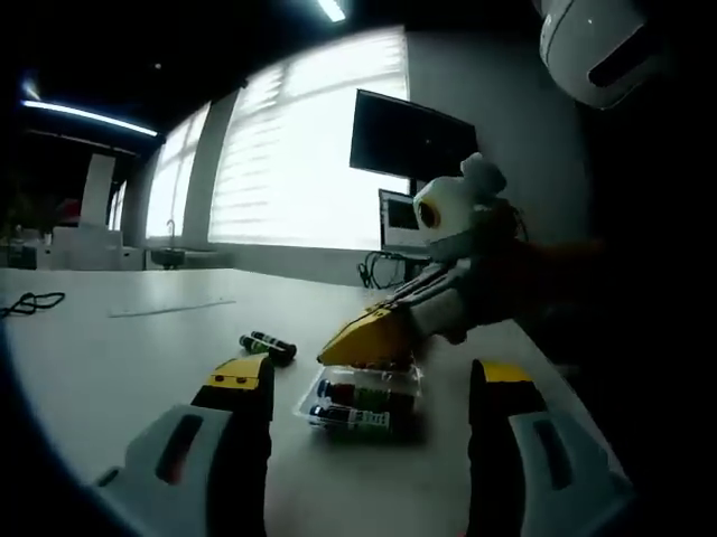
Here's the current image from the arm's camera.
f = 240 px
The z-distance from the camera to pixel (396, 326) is 6 inches.
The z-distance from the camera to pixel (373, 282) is 34 inches.
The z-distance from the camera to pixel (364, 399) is 6 inches.
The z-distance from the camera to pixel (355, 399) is 6 inches.
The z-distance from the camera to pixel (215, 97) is 84 inches.
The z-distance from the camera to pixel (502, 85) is 40 inches.
